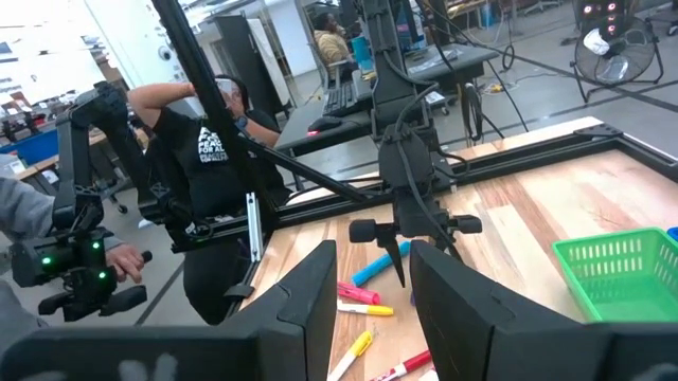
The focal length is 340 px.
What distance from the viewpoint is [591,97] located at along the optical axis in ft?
9.410

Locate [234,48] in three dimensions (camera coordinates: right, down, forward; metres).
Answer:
(-1.126, -1.546, 3.668)

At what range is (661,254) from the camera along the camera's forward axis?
382mm

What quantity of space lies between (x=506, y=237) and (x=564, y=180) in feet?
0.613

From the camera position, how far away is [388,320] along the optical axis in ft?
1.554

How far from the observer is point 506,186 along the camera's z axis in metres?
0.658

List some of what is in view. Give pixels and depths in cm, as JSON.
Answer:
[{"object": "table", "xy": [509, 212], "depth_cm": 59.0}]

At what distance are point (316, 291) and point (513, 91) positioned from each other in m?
4.016

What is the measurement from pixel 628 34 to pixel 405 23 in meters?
2.892

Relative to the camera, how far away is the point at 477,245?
21.44 inches

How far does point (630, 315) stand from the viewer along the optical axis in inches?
14.54

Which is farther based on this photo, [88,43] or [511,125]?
[88,43]

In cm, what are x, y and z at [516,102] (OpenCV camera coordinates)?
(168.6, -86.3, 326.8)

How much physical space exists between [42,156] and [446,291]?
12.317 feet

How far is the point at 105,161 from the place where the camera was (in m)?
4.105

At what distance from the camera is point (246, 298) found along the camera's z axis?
619 mm

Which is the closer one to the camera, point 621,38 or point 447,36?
point 447,36

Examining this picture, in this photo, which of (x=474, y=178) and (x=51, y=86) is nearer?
(x=474, y=178)
